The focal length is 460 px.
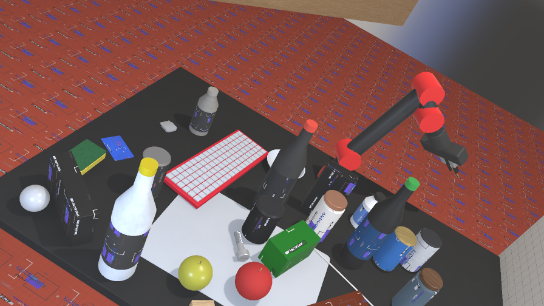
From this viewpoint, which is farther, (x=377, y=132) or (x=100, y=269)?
(x=377, y=132)

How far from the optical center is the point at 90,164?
3.634ft

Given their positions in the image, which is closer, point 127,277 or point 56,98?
point 127,277

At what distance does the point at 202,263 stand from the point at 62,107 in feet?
5.76

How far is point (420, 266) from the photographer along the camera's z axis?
1.28 meters

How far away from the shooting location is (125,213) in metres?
0.82

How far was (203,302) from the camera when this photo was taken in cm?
93.7

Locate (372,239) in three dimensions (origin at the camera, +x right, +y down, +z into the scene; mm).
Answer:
(252, 217, 1154)

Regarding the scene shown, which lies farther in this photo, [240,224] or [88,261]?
[240,224]

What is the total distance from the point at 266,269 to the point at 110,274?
326 millimetres

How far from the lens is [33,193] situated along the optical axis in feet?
3.10

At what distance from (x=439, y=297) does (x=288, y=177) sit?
0.55 meters

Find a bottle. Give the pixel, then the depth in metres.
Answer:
(287, 166), 1.130 metres

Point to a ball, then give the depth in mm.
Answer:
(34, 198), 943 mm

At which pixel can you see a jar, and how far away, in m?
[419, 289], 1.098 m

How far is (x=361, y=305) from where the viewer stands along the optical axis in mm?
1056

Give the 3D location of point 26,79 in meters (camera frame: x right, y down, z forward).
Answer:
(-1.295, -0.389, 2.425)

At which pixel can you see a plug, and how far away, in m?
(168, 126), 1.344 m

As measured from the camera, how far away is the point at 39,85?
242.7 centimetres

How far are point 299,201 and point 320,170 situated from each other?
157 millimetres

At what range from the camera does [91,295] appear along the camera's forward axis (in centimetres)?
170.2
